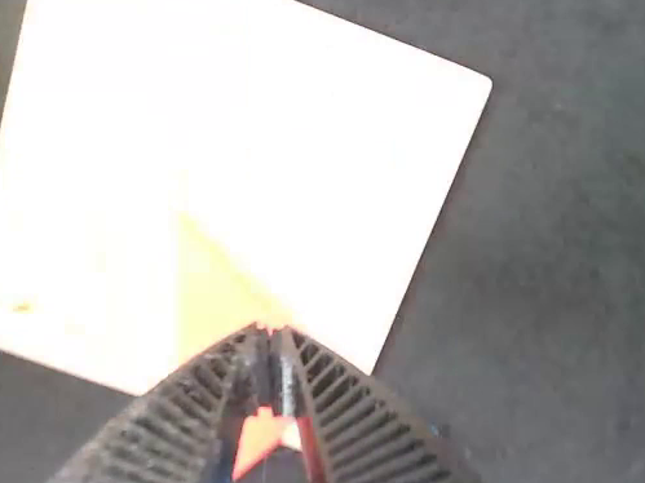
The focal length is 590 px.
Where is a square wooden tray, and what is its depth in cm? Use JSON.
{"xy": [224, 156], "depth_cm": 17.3}
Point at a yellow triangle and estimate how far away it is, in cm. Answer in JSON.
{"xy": [216, 287], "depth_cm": 18.3}
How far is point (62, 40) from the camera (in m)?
0.162
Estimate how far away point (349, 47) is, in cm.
16.5
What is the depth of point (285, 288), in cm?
18.4
